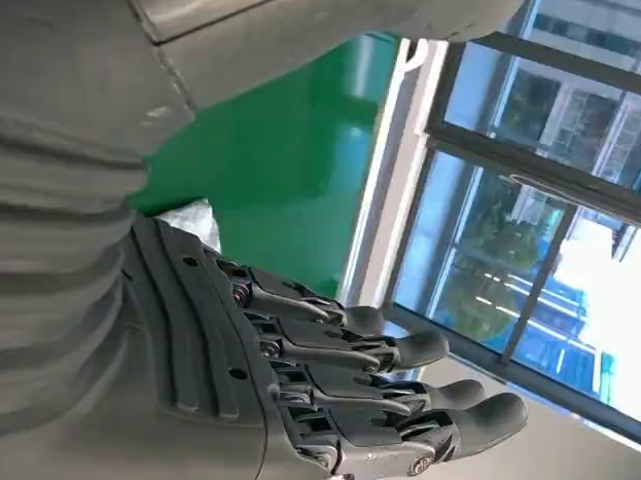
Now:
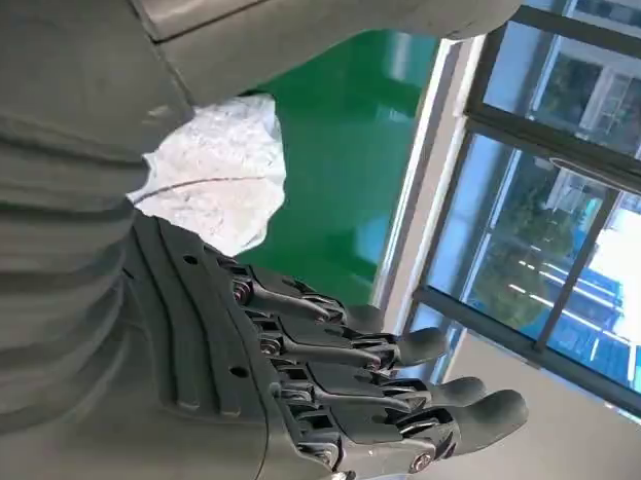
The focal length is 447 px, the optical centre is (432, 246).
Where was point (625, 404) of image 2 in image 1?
[589, 414]
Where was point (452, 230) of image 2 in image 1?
[416, 246]
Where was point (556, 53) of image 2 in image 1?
[514, 72]
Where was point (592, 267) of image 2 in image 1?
[556, 277]
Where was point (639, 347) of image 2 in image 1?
[604, 354]
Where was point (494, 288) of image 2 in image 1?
[461, 301]
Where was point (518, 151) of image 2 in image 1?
[479, 168]
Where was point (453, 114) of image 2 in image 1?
[414, 132]
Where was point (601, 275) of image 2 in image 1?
[565, 285]
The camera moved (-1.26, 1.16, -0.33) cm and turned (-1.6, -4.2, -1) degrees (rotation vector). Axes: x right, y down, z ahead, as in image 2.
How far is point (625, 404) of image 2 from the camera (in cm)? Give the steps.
Same point in image 1: (589, 414)
Lens distortion: small
Corrected for the turn = (589, 414) rotated by (1.6, 4.2, 1) degrees = (622, 408)
Disparity in y = 408 - 404 = 4 px, too small to triangulate
Depth ~ 297.0 cm
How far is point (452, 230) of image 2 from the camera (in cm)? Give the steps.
Same point in image 1: (416, 246)
Lens distortion: small
Corrected for the turn = (416, 246) rotated by (1.6, 4.2, 1) degrees = (449, 234)
Disparity in y = 234 - 230 = 4 px, too small to triangulate
Depth ~ 331.4 cm
